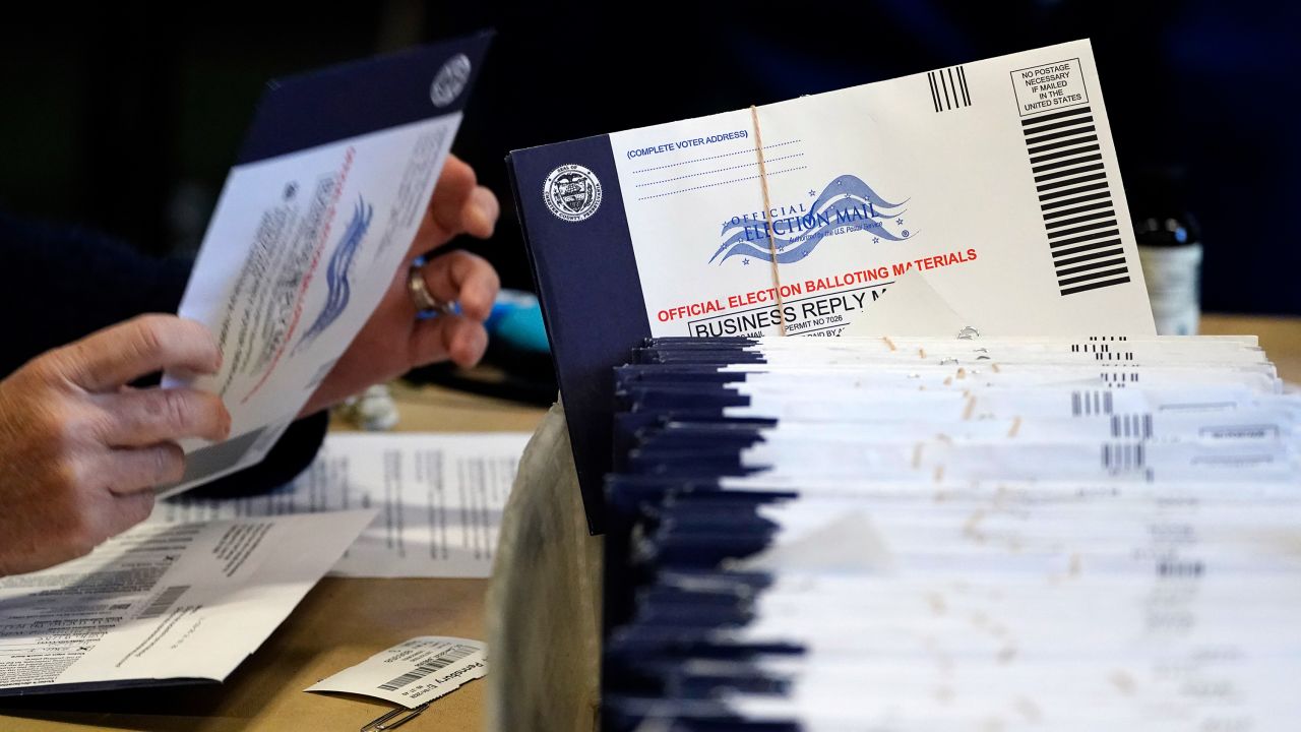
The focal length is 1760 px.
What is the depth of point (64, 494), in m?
0.766
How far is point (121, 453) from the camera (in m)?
0.782
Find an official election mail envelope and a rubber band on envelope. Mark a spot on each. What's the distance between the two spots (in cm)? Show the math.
Official election mail envelope: pixel (831, 223), depth ≈ 66.9 cm
Rubber band on envelope: pixel (767, 219), depth ≈ 66.6 cm
Difference in the image plane ≈ 2.4 cm
Depth difference = 66.9 - 66.6 = 0.3 cm
Straight-line distance = sqrt(difference in the image plane^2 + depth difference^2) = sqrt(2.4^2 + 0.3^2) = 2.4 cm
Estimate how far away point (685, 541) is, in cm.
53.4
